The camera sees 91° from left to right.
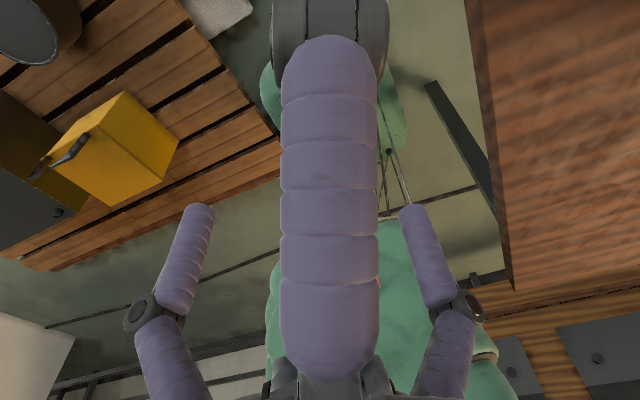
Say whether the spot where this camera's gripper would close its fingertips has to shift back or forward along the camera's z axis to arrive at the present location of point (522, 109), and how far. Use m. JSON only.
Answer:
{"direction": "forward", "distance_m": 0.250}

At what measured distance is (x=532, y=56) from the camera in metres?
0.334

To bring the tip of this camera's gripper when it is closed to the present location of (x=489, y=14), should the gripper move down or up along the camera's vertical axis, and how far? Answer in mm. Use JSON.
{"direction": "up", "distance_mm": 163}

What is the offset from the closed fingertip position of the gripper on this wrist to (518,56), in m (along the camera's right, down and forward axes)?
(0.214, -0.137, 0.204)

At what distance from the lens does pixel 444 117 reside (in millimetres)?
1088

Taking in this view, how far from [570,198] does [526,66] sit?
27.6cm

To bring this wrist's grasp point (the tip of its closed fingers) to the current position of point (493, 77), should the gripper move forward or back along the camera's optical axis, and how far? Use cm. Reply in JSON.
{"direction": "forward", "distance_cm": 21.9}

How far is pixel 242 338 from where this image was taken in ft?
6.918

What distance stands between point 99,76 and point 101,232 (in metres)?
0.923

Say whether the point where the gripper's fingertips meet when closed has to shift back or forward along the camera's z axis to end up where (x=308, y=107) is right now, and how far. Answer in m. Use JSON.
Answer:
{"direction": "back", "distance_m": 0.090}

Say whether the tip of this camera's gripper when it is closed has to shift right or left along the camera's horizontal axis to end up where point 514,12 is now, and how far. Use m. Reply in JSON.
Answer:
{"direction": "right", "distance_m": 0.191}

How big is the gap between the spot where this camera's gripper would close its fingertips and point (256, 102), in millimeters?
1239

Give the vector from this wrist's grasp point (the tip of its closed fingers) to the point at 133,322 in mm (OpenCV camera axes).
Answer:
(-59, 57, -23)

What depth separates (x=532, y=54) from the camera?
13.10 inches

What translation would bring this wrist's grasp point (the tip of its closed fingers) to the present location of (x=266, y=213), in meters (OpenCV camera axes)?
(-0.297, 0.091, 1.644)

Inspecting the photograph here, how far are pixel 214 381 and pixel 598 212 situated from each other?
314.4 cm

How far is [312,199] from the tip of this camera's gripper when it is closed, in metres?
0.093

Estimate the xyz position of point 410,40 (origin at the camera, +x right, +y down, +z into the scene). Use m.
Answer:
(0.325, -0.573, 1.131)

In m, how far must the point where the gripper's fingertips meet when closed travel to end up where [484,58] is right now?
0.310

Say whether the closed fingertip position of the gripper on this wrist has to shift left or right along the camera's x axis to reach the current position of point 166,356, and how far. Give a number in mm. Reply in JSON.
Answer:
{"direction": "left", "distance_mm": 42}
